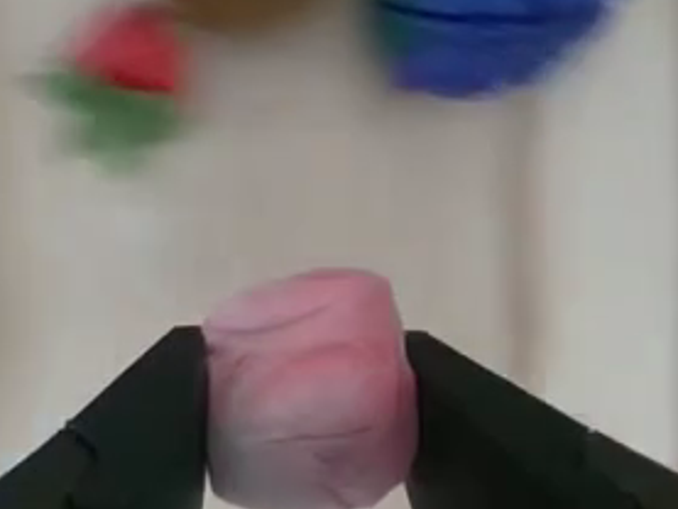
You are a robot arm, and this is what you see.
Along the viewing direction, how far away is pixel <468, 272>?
Depth: 22.4 cm.
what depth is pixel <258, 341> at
About 9.6 cm.
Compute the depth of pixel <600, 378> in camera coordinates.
Somewhere near 23.1 cm.
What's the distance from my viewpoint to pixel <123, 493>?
About 6.2 cm.
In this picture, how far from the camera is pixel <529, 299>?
Roughly 22.6 cm from the viewpoint.
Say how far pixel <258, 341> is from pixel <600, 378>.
They're about 15.9 cm apart.
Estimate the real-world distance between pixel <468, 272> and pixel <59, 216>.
approx 11.3 cm
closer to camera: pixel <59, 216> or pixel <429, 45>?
Pixel <429, 45> is the nearer one.
